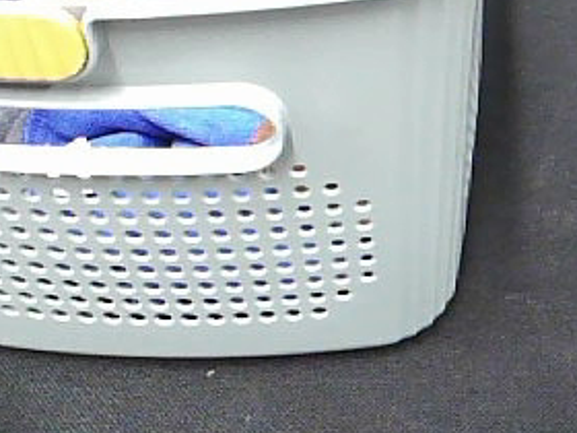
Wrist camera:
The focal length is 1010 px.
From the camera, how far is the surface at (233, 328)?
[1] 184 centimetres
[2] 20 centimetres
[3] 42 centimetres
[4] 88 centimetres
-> 3
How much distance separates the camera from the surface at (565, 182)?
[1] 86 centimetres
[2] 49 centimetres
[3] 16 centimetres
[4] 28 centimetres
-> 2
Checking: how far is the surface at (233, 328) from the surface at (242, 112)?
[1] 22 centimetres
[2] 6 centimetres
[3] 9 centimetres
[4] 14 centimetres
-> 3
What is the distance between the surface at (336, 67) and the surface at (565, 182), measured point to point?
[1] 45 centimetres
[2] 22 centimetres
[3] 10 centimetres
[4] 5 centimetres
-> 2
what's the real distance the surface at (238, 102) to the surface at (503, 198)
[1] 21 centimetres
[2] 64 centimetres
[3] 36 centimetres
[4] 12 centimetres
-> 1
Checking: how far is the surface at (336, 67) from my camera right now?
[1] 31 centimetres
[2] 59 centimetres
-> 1
